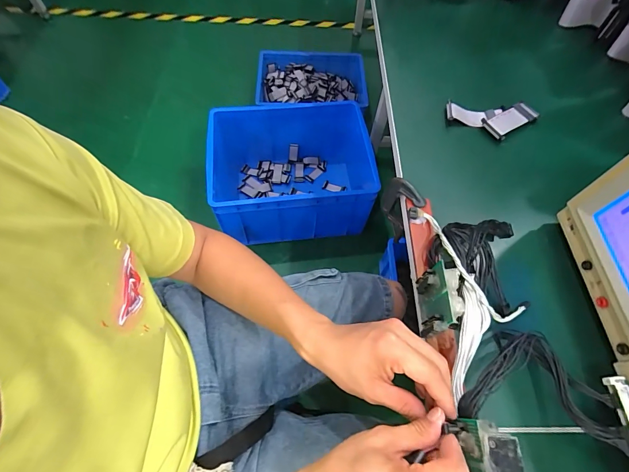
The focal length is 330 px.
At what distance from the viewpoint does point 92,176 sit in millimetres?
281

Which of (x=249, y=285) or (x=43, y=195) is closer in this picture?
(x=43, y=195)

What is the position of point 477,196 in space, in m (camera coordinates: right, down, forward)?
(0.266, -0.065, 0.533)

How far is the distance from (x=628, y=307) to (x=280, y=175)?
123.4 cm

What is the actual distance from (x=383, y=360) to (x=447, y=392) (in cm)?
6.1

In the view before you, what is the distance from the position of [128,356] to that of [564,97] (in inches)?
29.13

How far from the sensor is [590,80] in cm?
58.7

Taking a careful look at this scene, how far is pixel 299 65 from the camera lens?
1.599 metres

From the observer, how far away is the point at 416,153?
557mm

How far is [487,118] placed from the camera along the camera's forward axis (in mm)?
507

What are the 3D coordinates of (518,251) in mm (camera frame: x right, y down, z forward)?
(262, 20, 419)

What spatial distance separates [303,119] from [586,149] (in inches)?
36.68

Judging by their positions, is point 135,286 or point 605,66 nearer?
point 135,286

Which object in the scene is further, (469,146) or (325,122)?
(325,122)

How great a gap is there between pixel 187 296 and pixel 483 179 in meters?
0.495

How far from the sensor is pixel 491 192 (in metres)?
0.523

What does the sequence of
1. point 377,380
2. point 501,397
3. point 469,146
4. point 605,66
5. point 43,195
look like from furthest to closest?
point 605,66, point 469,146, point 501,397, point 377,380, point 43,195

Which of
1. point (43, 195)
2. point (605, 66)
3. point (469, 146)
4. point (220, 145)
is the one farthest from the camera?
point (220, 145)

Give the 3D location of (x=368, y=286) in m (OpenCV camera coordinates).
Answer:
(0.102, 0.095, 0.615)

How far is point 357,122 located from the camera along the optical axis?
1.217m

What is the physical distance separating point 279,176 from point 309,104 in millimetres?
327

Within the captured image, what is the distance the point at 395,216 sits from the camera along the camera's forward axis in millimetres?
498

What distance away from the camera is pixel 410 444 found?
0.268 metres
